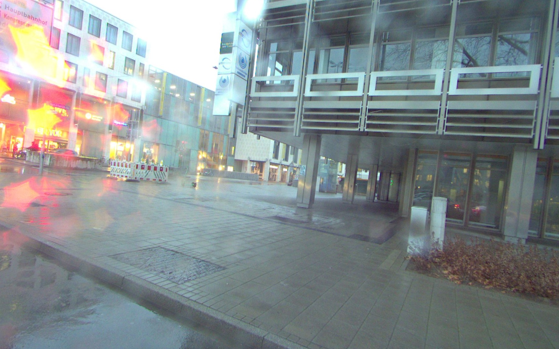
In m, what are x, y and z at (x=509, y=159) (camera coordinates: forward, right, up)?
(13.52, 9.17, 0.58)

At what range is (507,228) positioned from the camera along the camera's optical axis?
11.1 m

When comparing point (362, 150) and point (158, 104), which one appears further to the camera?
point (158, 104)

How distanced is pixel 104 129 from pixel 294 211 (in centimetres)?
4761

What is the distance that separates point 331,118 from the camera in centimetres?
1343

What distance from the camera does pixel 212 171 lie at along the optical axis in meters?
60.3

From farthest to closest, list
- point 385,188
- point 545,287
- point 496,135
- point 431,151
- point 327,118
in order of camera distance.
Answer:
point 385,188 > point 431,151 > point 327,118 > point 496,135 > point 545,287

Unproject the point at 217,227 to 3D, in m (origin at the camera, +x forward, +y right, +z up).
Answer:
(7.63, -1.46, -1.20)

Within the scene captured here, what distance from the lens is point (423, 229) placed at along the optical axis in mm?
7509

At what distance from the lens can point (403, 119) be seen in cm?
1227

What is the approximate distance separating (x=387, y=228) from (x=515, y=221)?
4.17m

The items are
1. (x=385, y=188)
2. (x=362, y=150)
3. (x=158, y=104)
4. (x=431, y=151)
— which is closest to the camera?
(x=431, y=151)

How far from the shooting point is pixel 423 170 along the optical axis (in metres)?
20.6

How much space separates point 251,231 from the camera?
298 inches

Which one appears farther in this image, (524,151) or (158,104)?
(158,104)

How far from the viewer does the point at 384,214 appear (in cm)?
1573

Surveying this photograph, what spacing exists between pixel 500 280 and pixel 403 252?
2245 mm

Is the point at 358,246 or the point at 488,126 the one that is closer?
the point at 358,246

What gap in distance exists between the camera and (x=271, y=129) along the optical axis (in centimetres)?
1468

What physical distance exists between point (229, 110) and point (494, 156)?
11814 mm

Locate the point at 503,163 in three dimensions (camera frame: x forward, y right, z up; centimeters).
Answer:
(1549, 1026, 48)

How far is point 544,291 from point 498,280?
640 millimetres

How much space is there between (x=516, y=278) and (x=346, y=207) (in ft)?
39.8
